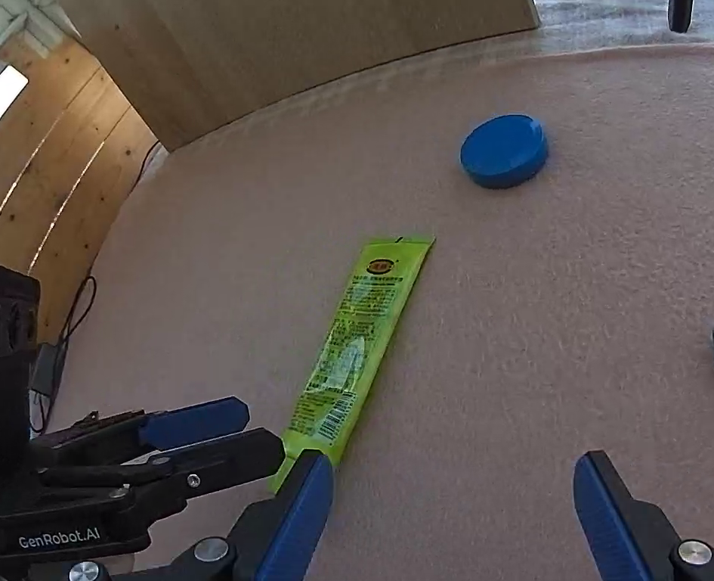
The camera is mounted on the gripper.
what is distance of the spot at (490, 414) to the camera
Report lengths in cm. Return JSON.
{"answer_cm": 18.1}
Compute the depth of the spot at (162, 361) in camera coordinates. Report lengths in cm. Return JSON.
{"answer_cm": 36.3}
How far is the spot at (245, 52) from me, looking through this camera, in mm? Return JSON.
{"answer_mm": 446}
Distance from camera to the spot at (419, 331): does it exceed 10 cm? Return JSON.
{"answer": true}
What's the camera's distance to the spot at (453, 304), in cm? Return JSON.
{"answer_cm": 21.9}
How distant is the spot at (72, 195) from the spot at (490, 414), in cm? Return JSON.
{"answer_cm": 68.2}
